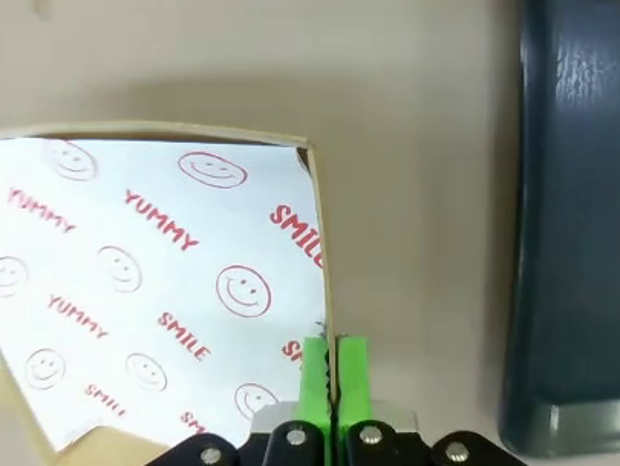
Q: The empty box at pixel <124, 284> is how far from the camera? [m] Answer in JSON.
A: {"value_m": 0.156}
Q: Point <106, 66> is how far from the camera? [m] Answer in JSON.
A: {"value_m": 0.252}
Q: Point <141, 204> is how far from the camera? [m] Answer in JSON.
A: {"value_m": 0.142}
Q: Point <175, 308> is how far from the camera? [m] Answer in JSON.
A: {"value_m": 0.157}
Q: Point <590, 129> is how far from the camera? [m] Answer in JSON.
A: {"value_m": 0.227}
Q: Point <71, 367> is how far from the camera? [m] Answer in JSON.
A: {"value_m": 0.176}
